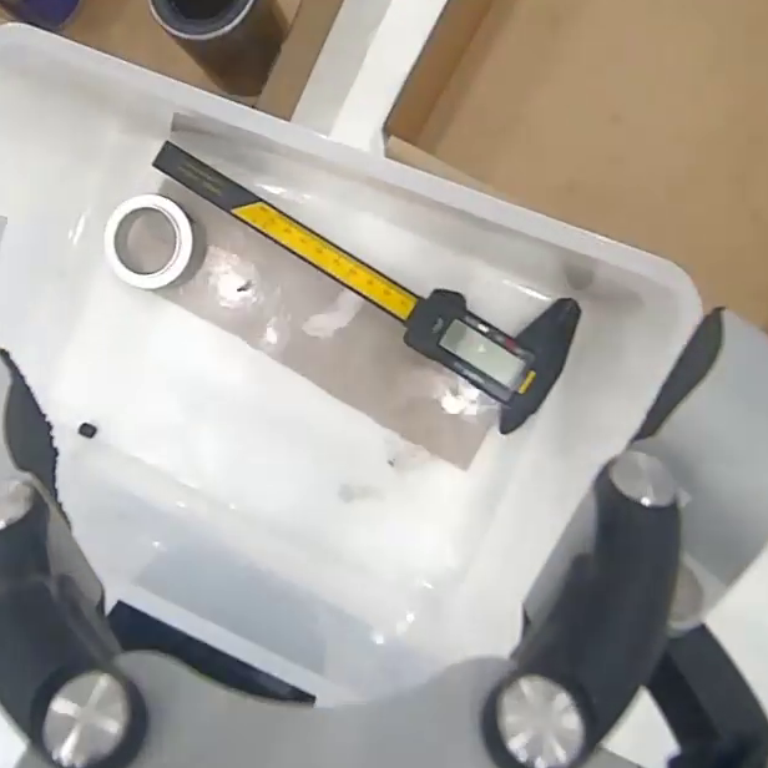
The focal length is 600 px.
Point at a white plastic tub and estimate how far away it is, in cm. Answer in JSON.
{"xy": [207, 501], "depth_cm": 32.8}
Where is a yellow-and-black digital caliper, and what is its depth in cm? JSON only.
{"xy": [518, 369], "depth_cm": 28.8}
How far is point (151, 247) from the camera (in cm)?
32.3
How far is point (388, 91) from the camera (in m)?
0.308
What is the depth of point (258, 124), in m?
0.220
